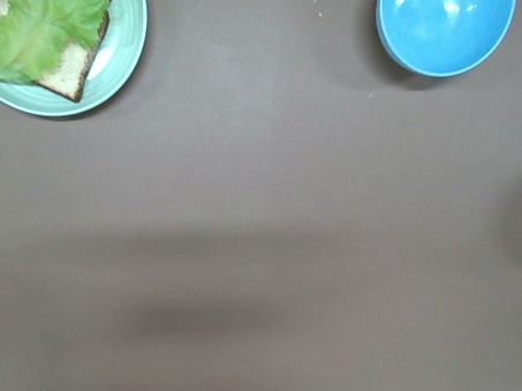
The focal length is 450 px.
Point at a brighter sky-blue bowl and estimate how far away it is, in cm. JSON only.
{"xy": [446, 24], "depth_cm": 46.7}
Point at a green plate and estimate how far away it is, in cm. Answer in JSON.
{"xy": [125, 50], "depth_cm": 45.9}
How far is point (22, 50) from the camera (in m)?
0.436
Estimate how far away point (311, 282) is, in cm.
53.9
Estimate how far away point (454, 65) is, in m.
0.451
